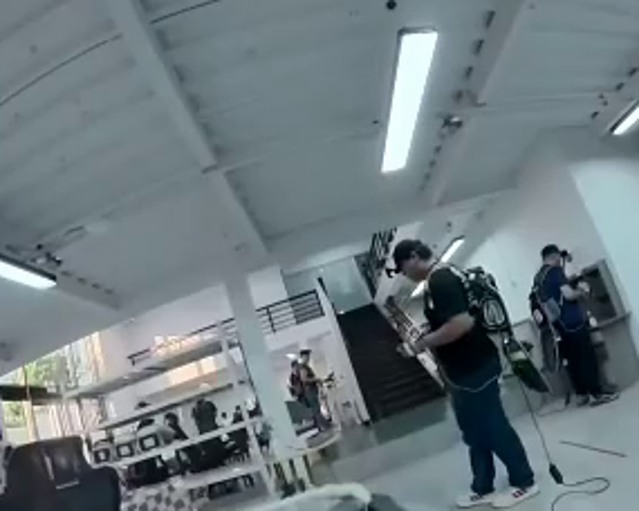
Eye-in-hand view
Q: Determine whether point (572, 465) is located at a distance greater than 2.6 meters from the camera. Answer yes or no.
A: No
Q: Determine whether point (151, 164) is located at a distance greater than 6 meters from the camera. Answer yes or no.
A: No
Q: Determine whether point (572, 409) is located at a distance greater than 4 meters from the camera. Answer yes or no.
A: No
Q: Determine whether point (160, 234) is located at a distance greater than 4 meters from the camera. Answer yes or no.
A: No
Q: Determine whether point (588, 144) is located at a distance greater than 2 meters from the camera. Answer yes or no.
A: Yes
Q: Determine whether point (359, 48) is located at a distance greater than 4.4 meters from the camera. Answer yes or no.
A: No
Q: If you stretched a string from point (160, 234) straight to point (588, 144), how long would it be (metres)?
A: 4.61 meters
